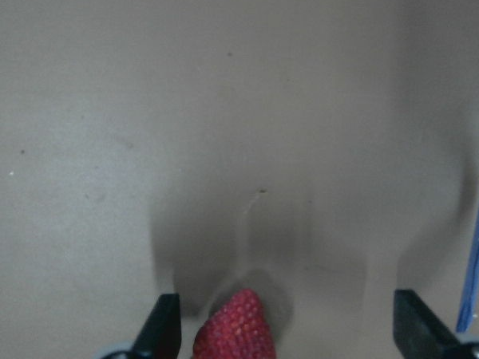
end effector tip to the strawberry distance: 3 centimetres
